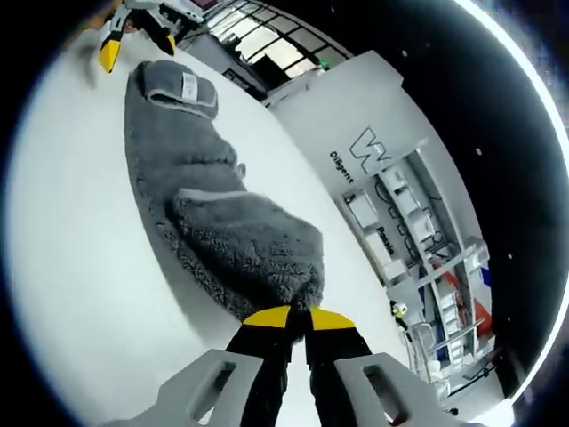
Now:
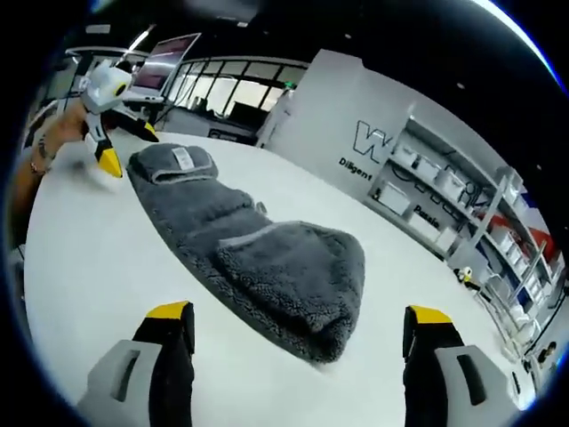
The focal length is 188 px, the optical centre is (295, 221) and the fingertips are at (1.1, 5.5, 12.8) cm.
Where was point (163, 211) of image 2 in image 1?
[140, 135]
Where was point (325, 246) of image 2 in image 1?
[288, 229]
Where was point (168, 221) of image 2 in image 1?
[141, 148]
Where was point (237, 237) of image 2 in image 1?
[203, 191]
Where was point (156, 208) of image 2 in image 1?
[134, 129]
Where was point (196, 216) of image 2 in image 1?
[171, 154]
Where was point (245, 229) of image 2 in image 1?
[215, 186]
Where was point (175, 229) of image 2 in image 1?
[143, 160]
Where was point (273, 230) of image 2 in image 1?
[241, 197]
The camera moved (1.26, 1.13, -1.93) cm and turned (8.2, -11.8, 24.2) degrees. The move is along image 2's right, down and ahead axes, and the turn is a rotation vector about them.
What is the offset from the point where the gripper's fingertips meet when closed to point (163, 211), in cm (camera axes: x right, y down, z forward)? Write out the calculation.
Match in image 1: (140, 135)
Lens distortion: too large to triangulate
Depth by eye ≈ 19.4 cm
Right of the camera ≈ -16.6 cm
Down from the camera ≈ -1.3 cm
From the fingertips = (right, down, depth) - fingertips = (-16.6, -1.3, 19.4) - (1.1, 5.5, 12.8) = (-17.7, -6.8, 6.6) cm
Between the fingers? no
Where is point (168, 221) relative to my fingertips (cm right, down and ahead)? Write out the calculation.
Match in image 1: (141, 148)
Lens distortion: too large to triangulate
Depth by eye ≈ 18.5 cm
Right of the camera ≈ -14.9 cm
Down from the camera ≈ -0.1 cm
From the fingertips = (right, down, depth) - fingertips = (-14.9, -0.1, 18.5) - (1.1, 5.5, 12.8) = (-16.0, -5.6, 5.7) cm
Between the fingers? no
